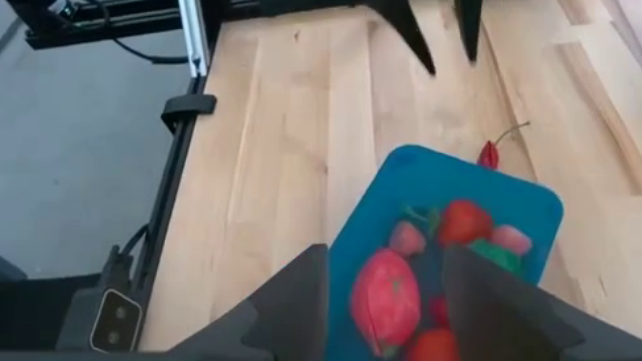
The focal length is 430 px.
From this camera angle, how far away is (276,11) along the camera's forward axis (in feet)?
0.766

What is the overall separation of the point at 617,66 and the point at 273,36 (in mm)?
397

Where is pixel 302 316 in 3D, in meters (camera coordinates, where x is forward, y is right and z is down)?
(0.070, -0.003, 0.022)

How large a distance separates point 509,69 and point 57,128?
1.944 metres

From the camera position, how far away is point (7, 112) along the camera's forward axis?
2022 mm

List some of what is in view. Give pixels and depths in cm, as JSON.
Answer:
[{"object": "thin stem", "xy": [510, 131], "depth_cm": 39.2}]

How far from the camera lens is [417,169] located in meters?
0.325

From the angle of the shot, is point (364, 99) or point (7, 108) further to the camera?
point (7, 108)

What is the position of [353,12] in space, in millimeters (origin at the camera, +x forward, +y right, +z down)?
(553, 44, -218)

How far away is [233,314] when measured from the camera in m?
0.069

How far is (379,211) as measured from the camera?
0.321 meters

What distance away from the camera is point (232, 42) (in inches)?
22.12

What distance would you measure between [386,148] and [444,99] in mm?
87

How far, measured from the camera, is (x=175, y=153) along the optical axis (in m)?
0.462

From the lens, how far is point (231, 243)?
0.382 metres

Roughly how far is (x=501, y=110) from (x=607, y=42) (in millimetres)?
154

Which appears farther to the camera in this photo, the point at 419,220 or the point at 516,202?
the point at 419,220

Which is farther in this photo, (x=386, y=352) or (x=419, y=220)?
(x=419, y=220)
